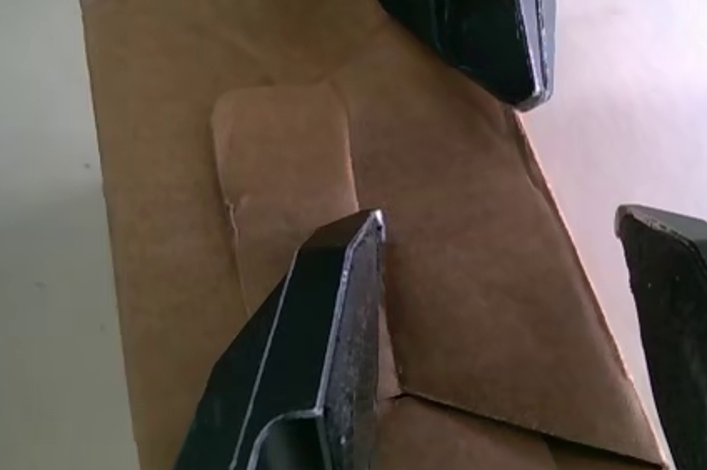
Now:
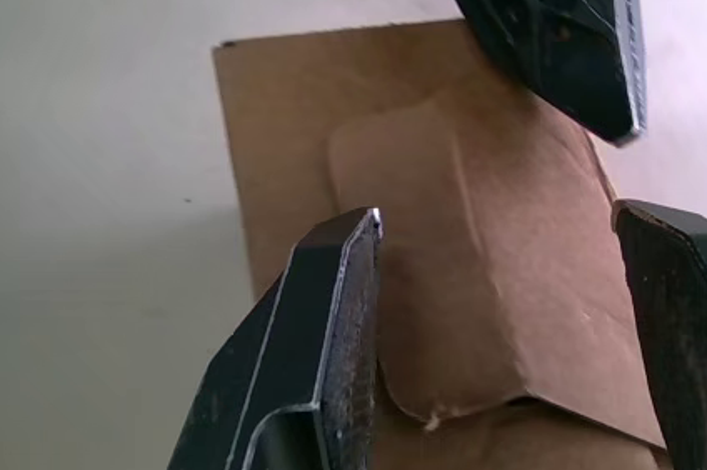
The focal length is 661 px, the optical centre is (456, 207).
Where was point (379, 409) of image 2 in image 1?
hidden
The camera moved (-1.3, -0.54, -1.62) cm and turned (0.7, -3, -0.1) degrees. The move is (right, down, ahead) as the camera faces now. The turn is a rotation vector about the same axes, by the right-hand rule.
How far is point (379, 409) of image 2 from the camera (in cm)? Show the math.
Same point in image 1: hidden, so can't triangulate
Depth by eye ≈ 9.5 cm
